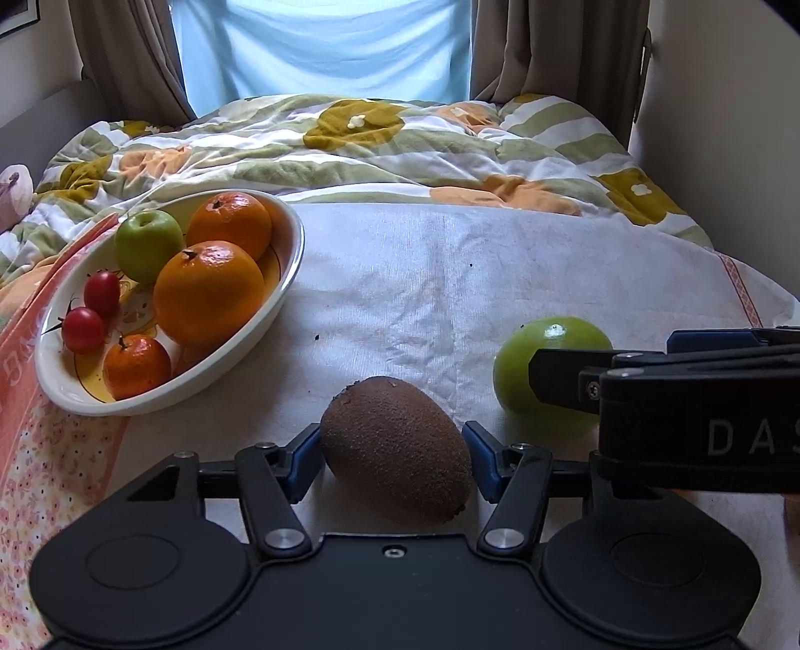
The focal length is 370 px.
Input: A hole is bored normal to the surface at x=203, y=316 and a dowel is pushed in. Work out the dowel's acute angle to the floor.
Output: 32°.
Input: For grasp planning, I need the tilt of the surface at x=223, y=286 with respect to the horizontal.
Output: 48°.
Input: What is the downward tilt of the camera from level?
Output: 48°.
